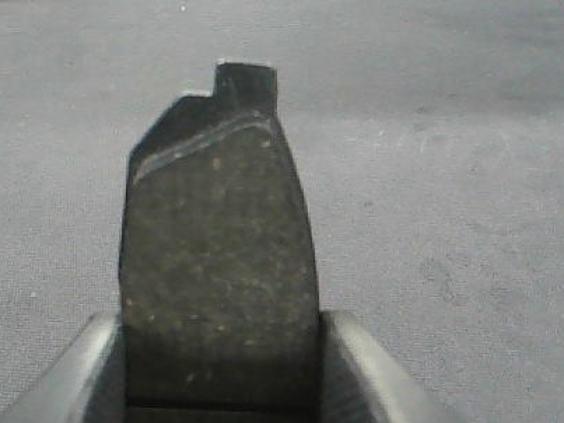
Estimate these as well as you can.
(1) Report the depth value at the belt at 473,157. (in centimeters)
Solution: 58.6 cm
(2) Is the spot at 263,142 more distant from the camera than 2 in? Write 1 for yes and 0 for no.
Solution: 1
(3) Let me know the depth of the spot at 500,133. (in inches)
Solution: 24.2 in
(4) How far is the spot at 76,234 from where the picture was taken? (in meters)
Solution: 0.515 m
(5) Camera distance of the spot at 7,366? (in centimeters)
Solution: 41.8 cm
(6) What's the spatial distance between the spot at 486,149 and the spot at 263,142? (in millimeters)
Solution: 506 mm
